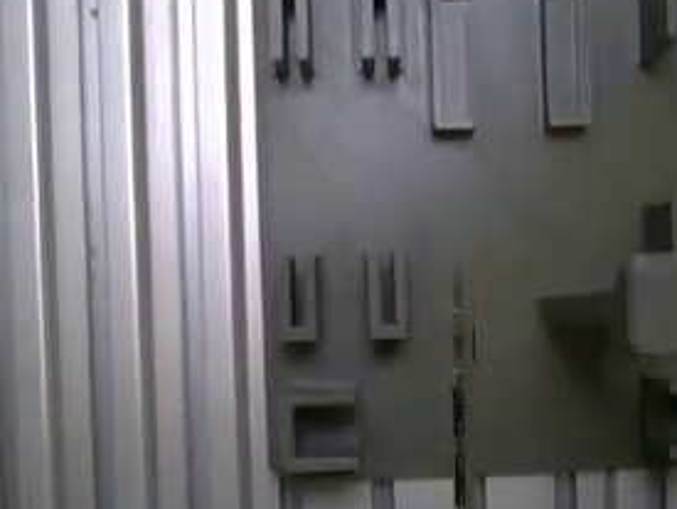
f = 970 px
### What's the range from the camera to the surface at (28, 279)? [mm]
About 415 millimetres.

### How far off is the surface at (542, 360) from whoever took this picture? [mm]
About 401 millimetres.

### I'd like to know the distance between the surface at (326, 82) and the surface at (28, 279). [mm]
About 149 millimetres.

